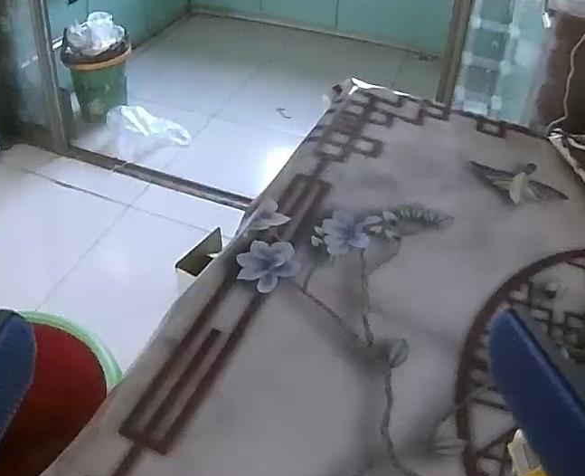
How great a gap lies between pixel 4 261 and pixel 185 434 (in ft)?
4.32

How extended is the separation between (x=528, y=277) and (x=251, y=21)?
2.62 m

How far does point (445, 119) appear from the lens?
745 mm

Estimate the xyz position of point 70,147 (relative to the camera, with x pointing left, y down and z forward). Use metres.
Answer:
(0.794, -0.307, 1.857)

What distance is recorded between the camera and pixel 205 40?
103.19 inches

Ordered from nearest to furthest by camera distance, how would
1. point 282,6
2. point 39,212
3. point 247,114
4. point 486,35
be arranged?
point 486,35 < point 39,212 < point 247,114 < point 282,6

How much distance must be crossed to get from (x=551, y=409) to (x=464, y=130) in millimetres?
687

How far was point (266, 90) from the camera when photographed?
2.28m

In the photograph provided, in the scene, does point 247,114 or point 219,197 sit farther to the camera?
point 247,114

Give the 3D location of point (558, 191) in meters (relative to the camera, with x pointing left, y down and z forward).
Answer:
(-0.333, -0.049, 0.640)

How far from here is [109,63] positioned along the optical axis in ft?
6.14

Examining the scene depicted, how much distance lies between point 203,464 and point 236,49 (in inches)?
95.21

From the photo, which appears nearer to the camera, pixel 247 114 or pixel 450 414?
pixel 450 414

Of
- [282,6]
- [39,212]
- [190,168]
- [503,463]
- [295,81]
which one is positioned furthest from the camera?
[282,6]

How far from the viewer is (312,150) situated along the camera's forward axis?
26.31 inches

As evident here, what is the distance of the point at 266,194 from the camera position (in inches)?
23.89

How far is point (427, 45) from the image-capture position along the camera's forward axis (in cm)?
258.2

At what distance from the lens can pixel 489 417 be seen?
418mm

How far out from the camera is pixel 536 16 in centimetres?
108.2

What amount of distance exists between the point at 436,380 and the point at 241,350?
16.3 cm

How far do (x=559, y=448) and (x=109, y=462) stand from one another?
360 mm

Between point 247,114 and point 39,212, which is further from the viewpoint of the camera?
point 247,114

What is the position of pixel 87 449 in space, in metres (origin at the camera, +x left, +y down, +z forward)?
(0.149, 0.163, 0.376)
